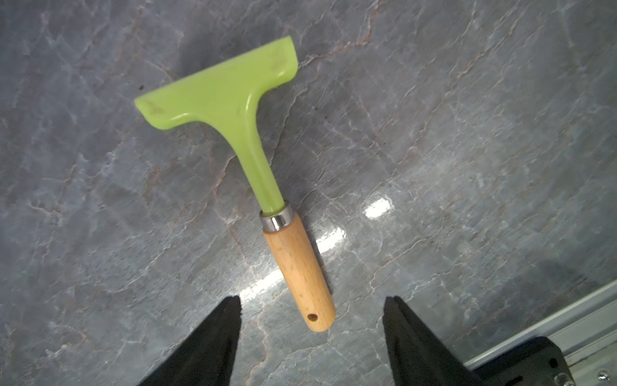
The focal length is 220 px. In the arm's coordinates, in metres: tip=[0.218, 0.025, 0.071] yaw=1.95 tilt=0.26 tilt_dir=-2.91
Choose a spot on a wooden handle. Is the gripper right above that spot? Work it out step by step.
Wooden handle: at (297, 268)
Where the gripper would land: (309, 266)
Offset right in the picture ≈ -0.007 m
Offset up in the picture ≈ -0.001 m
Picture right, in the arm's axes = (cos(yaw), sin(yaw)) = (cos(1.95), sin(1.95)) = (-0.370, 0.929)
Picture up, in the arm's axes = (-sin(yaw), cos(yaw)) = (-0.929, -0.370)
Move = offset right × picture right + offset up × picture up = -0.007 × (-0.370, 0.929) + (-0.001) × (-0.929, -0.370) = (0.004, -0.006) m
Goal = tip + move = (0.218, 0.025) + (0.004, -0.006) = (0.222, 0.019) m
Length of the move = √(0.004² + (-0.006)²) = 0.007 m
Lined up (within 0.02 m)? 0.007 < 0.02, so yes
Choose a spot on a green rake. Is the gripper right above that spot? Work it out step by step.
Green rake: at (234, 101)
Where the gripper would land: (309, 266)
Offset right in the picture ≈ -0.035 m
Offset up in the picture ≈ 0.084 m
Picture right, in the arm's axes = (cos(yaw), sin(yaw)) = (cos(1.95), sin(1.95)) = (-0.370, 0.929)
Picture up, in the arm's axes = (-sin(yaw), cos(yaw)) = (-0.929, -0.370)
Move = offset right × picture right + offset up × picture up = -0.035 × (-0.370, 0.929) + 0.084 × (-0.929, -0.370) = (-0.065, -0.064) m
Goal = tip + move = (0.218, 0.025) + (-0.065, -0.064) = (0.153, -0.039) m
Length of the move = √((-0.065)² + (-0.064)²) = 0.091 m
Lined up (within 0.02 m)? 0.091 ≥ 0.02, so no
